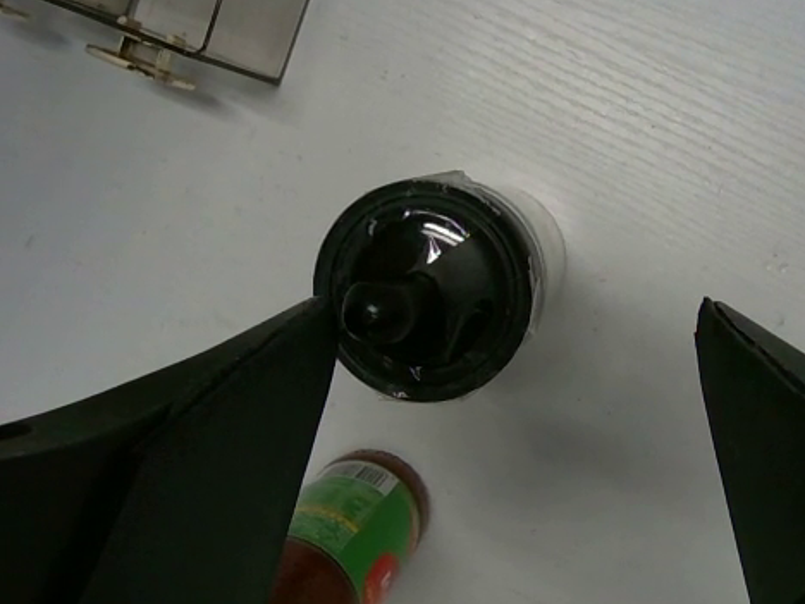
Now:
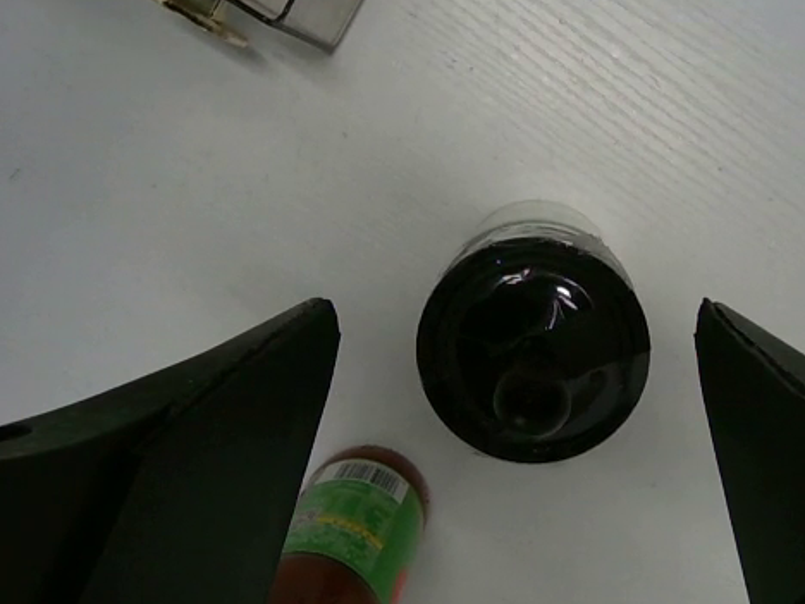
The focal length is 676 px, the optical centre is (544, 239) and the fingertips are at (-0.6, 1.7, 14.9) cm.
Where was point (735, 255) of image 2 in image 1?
[683, 207]
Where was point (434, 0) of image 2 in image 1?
[360, 21]
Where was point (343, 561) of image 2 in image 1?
[312, 542]
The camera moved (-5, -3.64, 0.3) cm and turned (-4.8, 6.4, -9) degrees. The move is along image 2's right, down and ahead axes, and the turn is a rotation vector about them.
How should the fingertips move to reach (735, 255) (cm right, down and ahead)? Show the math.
In image 1: (683, 207)
Lens distortion: small
With the camera's turn undone = (683, 207) rotated by (4.8, -6.4, 9) degrees = (614, 167)
Disparity in x = 614 - 735 = -121 px
Pixels from centre = 614 - 544 = 70 px
Depth = (focal length * move right - pixels from centre * move ahead) / disparity = (676 * (-5) - 70 * 0.3) / (-121) = (-3380 - 21) / (-121) = -3401 / (-121) = 28.1 cm
Right of the camera = (x - centre x) * depth / focal length = (735 - 544) * 28.1 / 676 = 7.9 cm
Down from the camera = (y - centre y) * depth / focal length = (255 - 239) * 28.1 / 676 = 0.7 cm
Offset = (right, down, depth) - fingertips = (7.9, 0.7, 28.1) - (-0.6, 1.7, 14.9) = (8.5, -1.0, 13.2) cm
Between the fingers? no
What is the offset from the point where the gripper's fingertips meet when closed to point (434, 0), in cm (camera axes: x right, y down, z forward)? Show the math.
In image 1: (360, 21)
Lens distortion: small
With the camera's turn undone = (360, 21) rotated by (4.8, -6.4, 9) degrees = (313, -87)
Disparity in x = 313 - 434 = -121 px
Pixels from centre = 313 - 544 = -231 px
Depth = (focal length * move right - pixels from centre * move ahead) / disparity = (676 * (-5) - (-231) * 0.3) / (-121) = (-3380 - (-69.3)) / (-121) = -3310.7 / (-121) = 27.4 cm
Right of the camera = (x - centre x) * depth / focal length = (434 - 544) * 27.4 / 676 = -4.5 cm
Down from the camera = (y - centre y) * depth / focal length = (0 - 239) * 27.4 / 676 = -9.7 cm
Offset = (right, down, depth) - fingertips = (-4.5, -9.7, 27.4) - (-0.6, 1.7, 14.9) = (-3.9, -11.4, 12.5) cm
Between the fingers? no
